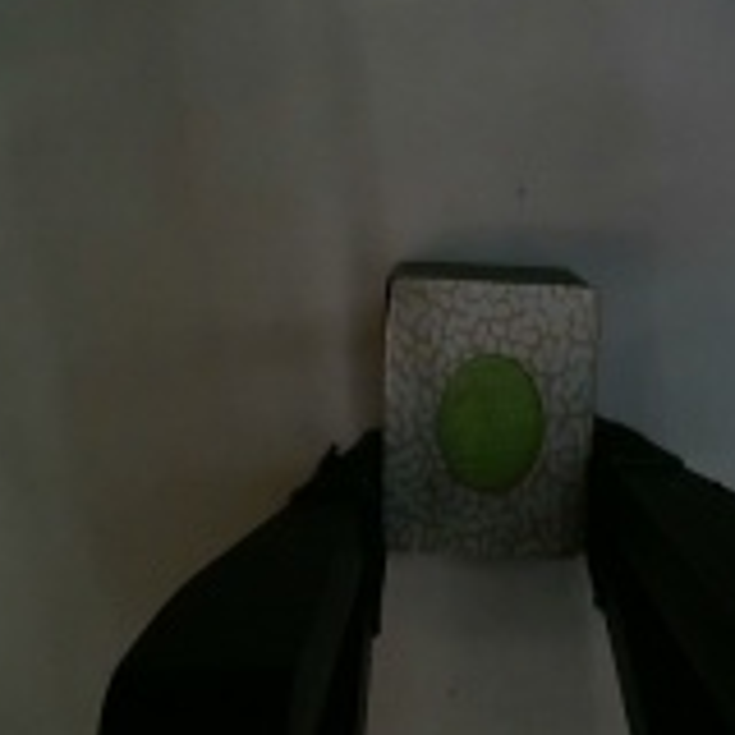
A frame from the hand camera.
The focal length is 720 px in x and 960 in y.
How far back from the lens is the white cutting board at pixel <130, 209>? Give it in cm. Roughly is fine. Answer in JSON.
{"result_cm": 15}
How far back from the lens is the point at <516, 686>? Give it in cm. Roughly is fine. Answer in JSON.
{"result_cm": 16}
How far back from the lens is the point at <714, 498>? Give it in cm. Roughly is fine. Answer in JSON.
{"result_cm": 10}
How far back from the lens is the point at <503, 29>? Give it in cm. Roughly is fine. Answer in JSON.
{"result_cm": 14}
